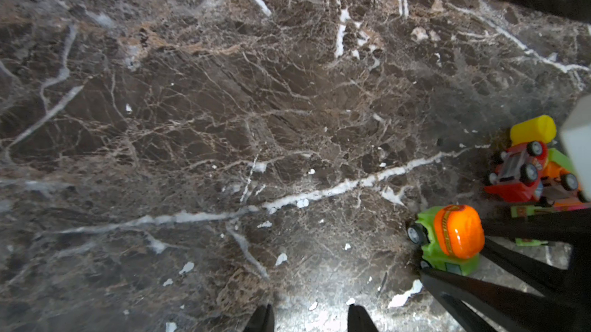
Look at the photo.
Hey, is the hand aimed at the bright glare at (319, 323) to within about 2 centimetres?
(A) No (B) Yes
A
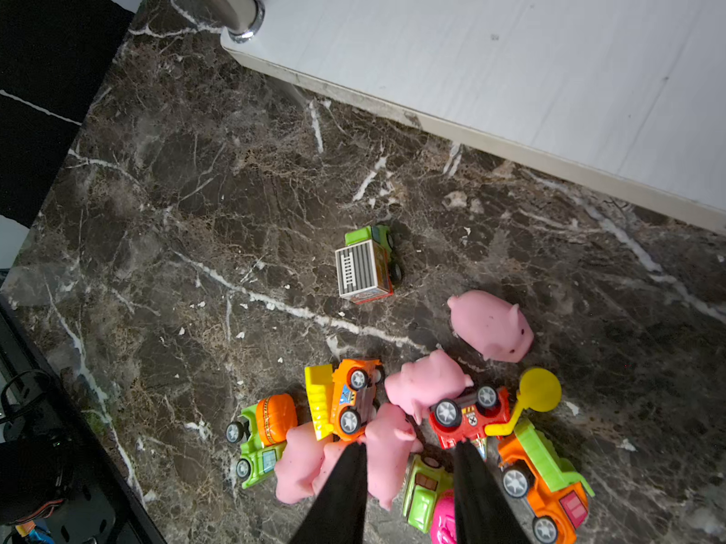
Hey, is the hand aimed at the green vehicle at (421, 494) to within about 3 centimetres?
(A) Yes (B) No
B
